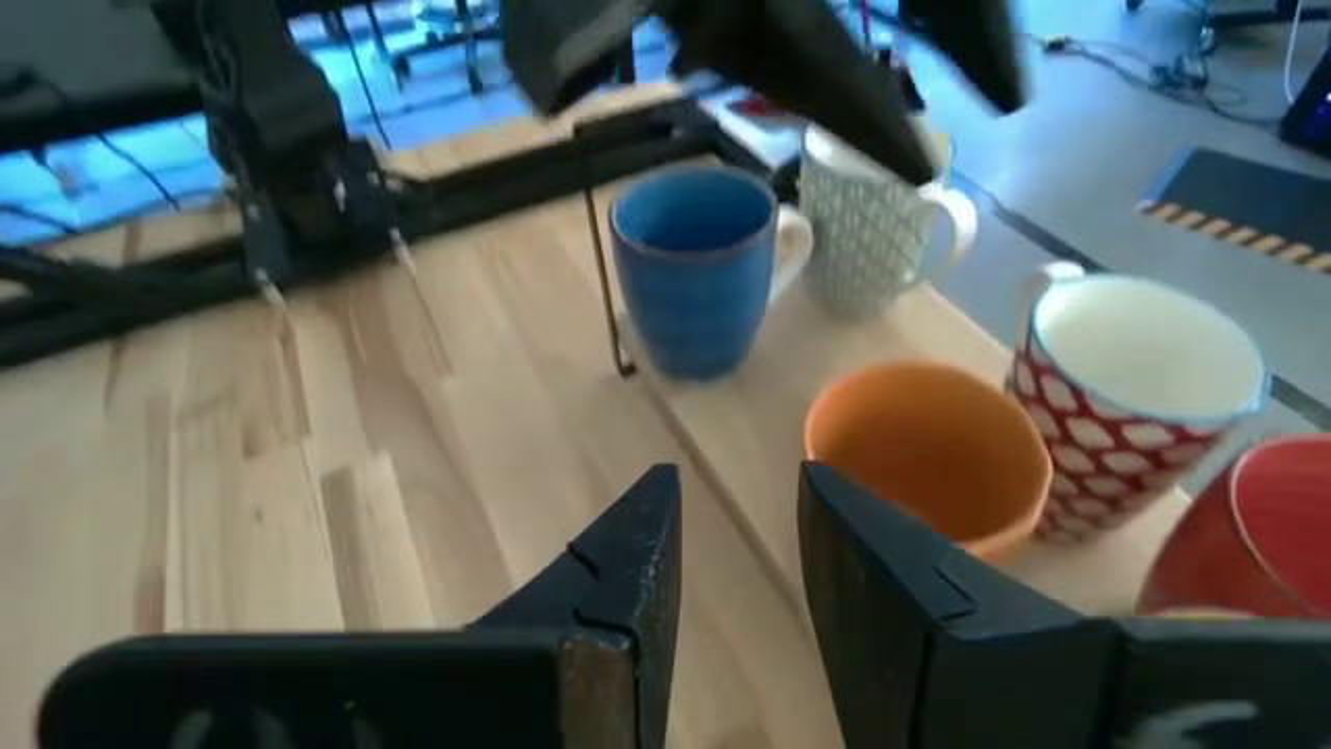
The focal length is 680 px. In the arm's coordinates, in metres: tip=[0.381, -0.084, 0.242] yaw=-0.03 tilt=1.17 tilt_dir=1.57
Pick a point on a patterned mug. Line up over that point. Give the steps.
Patterned mug: at (1138, 377)
Where the gripper would land: below the image
Offset right in the image ≈ 0.156 m
Offset up in the image ≈ 0.116 m
Image right, in the arm's axes = (cos(yaw), sin(yaw)) = (cos(-0.03), sin(-0.03)) = (1.000, -0.030)
Image up, in the arm's axes = (-sin(yaw), cos(yaw)) = (0.030, 1.000)
Move = offset right × image right + offset up × image up = 0.156 × (1.000, -0.030) + 0.116 × (0.030, 1.000) = (0.159, 0.111) m
Goal = tip + move = (0.381, -0.084) + (0.159, 0.111) = (0.540, 0.027) m
Length of the move = √(0.159² + 0.111²) = 0.194 m
Already lined up (within 0.02 m)? 0.194 ≥ 0.02, so no
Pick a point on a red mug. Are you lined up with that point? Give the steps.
Red mug: at (1244, 554)
Where the gripper would land: below the image
Offset right in the image ≈ 0.156 m
Offset up in the image ≈ 0.044 m
Image right, in the arm's axes = (cos(yaw), sin(yaw)) = (cos(-0.03), sin(-0.03)) = (1.000, -0.030)
Image up, in the arm's axes = (-sin(yaw), cos(yaw)) = (0.030, 1.000)
Move = offset right × image right + offset up × image up = 0.156 × (1.000, -0.030) + 0.044 × (0.030, 1.000) = (0.157, 0.039) m
Goal = tip + move = (0.381, -0.084) + (0.157, 0.039) = (0.538, -0.045) m
Length of the move = √(0.157² + 0.039²) = 0.162 m
Lined up (within 0.02 m)? 0.162 ≥ 0.02, so no
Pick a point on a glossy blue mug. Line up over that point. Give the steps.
Glossy blue mug: at (699, 219)
Where the gripper would land: below the image
Offset right in the image ≈ -0.006 m
Offset up in the image ≈ 0.271 m
Image right, in the arm's axes = (cos(yaw), sin(yaw)) = (cos(-0.03), sin(-0.03)) = (1.000, -0.030)
Image up, in the arm's axes = (-sin(yaw), cos(yaw)) = (0.030, 1.000)
Move = offset right × image right + offset up × image up = -0.006 × (1.000, -0.030) + 0.271 × (0.030, 1.000) = (0.002, 0.271) m
Goal = tip + move = (0.381, -0.084) + (0.002, 0.271) = (0.383, 0.187) m
Length of the move = √(0.002² + 0.271²) = 0.271 m
Already lined up (within 0.02 m)? 0.271 ≥ 0.02, so no
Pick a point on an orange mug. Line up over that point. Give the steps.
Orange mug: at (922, 433)
Where the gripper would land: below the image
Offset right in the image ≈ 0.085 m
Offset up in the image ≈ 0.127 m
Image right, in the arm's axes = (cos(yaw), sin(yaw)) = (cos(-0.03), sin(-0.03)) = (1.000, -0.030)
Image up, in the arm's axes = (-sin(yaw), cos(yaw)) = (0.030, 1.000)
Move = offset right × image right + offset up × image up = 0.085 × (1.000, -0.030) + 0.127 × (0.030, 1.000) = (0.089, 0.124) m
Goal = tip + move = (0.381, -0.084) + (0.089, 0.124) = (0.470, 0.040) m
Length of the move = √(0.089² + 0.124²) = 0.153 m
Already lined up (within 0.02 m)? 0.153 ≥ 0.02, so no
